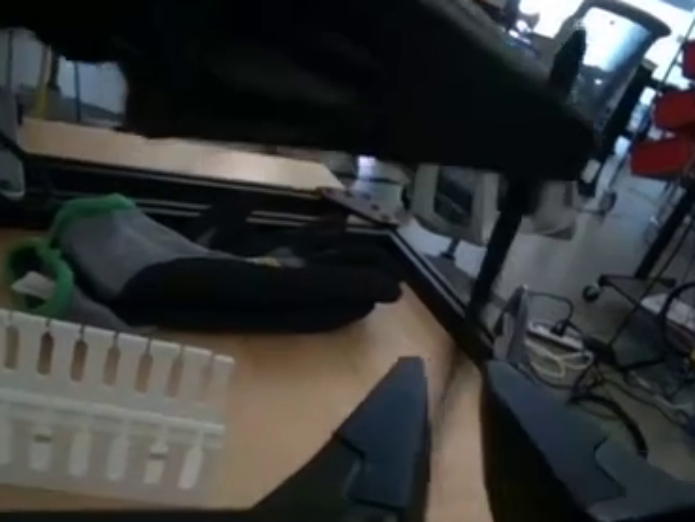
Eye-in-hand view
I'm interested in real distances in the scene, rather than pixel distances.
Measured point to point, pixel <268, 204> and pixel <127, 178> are 10.6 centimeters apart.
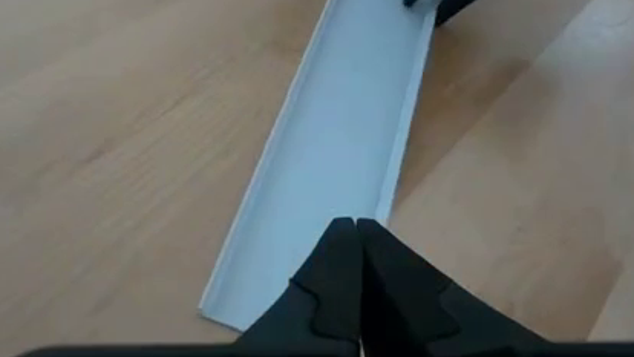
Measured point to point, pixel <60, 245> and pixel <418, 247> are 12.5 centimeters apart.
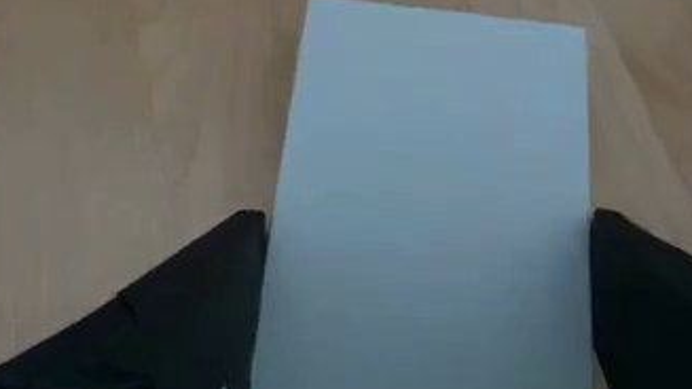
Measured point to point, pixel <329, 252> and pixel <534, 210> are 3.3 centimeters apart.
